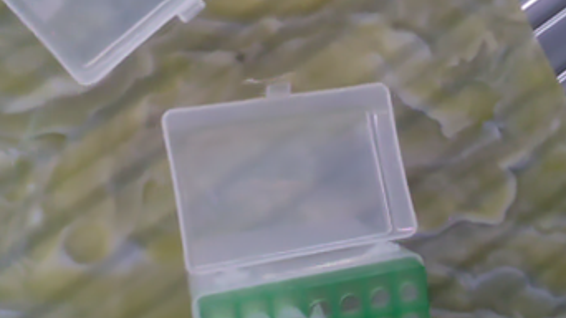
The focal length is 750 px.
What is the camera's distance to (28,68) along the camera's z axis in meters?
0.472

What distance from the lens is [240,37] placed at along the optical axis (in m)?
0.494

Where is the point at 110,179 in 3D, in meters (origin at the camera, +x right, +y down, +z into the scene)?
(-0.111, 0.014, 0.491)

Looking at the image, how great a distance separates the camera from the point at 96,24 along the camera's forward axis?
1.560ft

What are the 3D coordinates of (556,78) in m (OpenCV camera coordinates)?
(0.203, -0.060, 0.545)

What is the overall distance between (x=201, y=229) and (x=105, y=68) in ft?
0.543

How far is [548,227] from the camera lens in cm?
56.0

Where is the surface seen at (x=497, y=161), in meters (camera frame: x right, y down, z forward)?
(0.158, 0.002, 0.544)

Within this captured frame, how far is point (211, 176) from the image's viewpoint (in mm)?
503

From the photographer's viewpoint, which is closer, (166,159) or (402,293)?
(402,293)

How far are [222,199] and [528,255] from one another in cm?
24.0

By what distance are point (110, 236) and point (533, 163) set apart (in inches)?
12.15

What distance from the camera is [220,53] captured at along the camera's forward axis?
49.3 centimetres

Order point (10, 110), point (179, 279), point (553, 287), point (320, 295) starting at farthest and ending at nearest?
1. point (553, 287)
2. point (179, 279)
3. point (10, 110)
4. point (320, 295)

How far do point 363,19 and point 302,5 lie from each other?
0.043 metres

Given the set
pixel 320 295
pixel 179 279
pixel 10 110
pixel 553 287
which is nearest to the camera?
pixel 320 295

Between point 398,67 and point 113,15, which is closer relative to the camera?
point 113,15

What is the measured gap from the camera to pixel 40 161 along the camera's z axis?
1.577 ft

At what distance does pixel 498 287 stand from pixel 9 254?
0.347m

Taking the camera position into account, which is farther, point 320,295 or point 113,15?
point 113,15

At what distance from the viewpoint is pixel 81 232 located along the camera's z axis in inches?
19.35

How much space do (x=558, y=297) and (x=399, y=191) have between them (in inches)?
9.11

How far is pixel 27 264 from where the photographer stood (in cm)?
48.7
